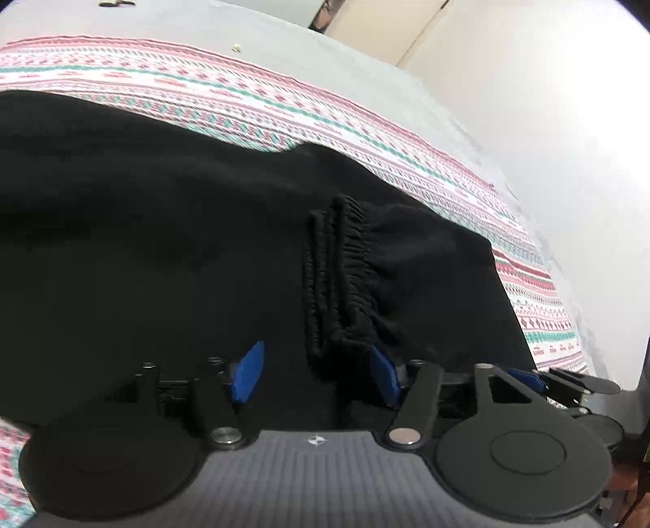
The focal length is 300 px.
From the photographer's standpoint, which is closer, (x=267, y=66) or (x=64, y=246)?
(x=64, y=246)

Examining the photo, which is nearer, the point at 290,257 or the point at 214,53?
the point at 290,257

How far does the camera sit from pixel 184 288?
5.74 inches

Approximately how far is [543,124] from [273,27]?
144.3 cm

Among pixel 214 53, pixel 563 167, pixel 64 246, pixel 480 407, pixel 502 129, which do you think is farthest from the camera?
pixel 502 129

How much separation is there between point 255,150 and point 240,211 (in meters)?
0.075

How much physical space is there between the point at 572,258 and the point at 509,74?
1.203m

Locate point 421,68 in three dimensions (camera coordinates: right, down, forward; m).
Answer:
(0.875, -1.728, 1.955)

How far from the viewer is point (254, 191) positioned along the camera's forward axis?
0.646 feet

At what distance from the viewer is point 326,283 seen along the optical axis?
18.1cm

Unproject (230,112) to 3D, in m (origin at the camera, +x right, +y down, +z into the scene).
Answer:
(-0.095, -0.182, 0.289)

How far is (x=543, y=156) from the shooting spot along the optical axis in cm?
115.6

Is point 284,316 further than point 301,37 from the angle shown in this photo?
No

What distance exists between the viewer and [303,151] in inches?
10.27

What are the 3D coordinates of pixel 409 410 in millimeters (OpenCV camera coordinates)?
(25, 35, 70)

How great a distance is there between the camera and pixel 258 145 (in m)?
0.273

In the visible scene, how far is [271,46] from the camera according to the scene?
53.8 centimetres

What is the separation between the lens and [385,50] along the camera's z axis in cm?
197.7

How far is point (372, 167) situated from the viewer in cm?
35.9

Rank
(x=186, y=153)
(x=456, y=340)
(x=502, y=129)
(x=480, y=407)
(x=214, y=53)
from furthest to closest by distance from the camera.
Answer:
(x=502, y=129) → (x=214, y=53) → (x=456, y=340) → (x=186, y=153) → (x=480, y=407)

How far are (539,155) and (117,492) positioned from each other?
181.7cm

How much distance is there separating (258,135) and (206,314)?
21.5 cm
